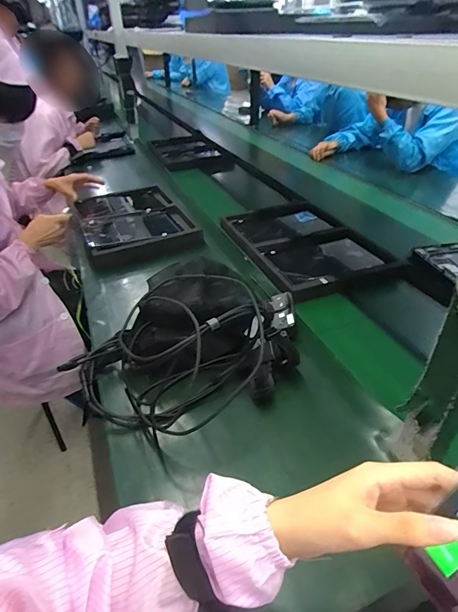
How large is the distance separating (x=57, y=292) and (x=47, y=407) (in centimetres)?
55.3

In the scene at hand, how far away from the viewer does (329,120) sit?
2.063 meters

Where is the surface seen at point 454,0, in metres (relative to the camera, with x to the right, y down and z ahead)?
(0.427, -0.578, 0.730)

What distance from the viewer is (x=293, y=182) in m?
1.771

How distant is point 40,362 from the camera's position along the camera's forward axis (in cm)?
109.6

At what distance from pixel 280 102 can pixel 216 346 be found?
85.12 inches

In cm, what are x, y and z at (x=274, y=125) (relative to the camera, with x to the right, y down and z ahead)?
(26.2, -103.6, 221.2)

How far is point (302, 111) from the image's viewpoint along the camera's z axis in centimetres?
225.8

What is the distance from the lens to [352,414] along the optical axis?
1.865 ft

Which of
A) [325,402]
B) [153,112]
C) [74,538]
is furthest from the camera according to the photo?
[153,112]

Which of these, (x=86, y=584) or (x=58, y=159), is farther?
(x=58, y=159)

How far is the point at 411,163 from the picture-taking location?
1.449 m

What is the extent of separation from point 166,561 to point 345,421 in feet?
1.123

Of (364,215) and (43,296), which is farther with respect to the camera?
(364,215)

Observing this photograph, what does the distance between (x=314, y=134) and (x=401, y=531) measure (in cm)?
220.9

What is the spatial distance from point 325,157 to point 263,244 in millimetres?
921

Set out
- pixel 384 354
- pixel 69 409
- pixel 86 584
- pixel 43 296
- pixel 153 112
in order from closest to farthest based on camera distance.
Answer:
pixel 86 584
pixel 384 354
pixel 43 296
pixel 69 409
pixel 153 112

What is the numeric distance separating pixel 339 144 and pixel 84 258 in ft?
4.085

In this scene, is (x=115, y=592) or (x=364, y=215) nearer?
(x=115, y=592)

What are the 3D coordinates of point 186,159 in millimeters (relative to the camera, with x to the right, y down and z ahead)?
(-175, -606, 1593)

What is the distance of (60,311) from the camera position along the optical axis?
1.073 m

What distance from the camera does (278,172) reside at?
1733mm

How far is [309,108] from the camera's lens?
2241 millimetres
